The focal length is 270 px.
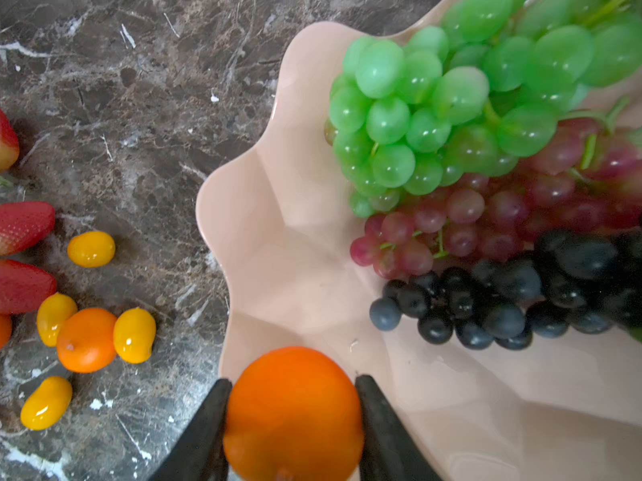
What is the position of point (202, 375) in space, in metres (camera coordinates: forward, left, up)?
(0.199, 0.092, -0.097)

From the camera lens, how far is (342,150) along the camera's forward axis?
13.9cm

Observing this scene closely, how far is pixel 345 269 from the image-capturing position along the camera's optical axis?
18.8 centimetres

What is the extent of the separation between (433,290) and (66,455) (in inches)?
12.21

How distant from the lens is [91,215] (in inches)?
8.43

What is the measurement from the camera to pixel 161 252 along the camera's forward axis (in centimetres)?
20.8

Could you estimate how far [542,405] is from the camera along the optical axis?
155 millimetres

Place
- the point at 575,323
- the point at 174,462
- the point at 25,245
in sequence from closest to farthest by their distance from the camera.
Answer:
the point at 174,462 < the point at 575,323 < the point at 25,245

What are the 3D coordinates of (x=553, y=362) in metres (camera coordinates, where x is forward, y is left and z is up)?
(0.158, -0.123, -0.061)

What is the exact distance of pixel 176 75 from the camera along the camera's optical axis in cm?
21.6

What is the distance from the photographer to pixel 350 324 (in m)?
0.18

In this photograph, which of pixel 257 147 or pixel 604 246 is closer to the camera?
pixel 604 246

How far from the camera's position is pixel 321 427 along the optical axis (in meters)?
0.08

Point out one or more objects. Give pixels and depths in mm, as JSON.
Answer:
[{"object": "fake fruits", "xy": [85, 339], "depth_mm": 177}]

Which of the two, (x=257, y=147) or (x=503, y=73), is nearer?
(x=503, y=73)

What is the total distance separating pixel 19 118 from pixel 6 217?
103mm

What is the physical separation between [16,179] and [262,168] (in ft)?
0.84

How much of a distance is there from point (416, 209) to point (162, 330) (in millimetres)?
204
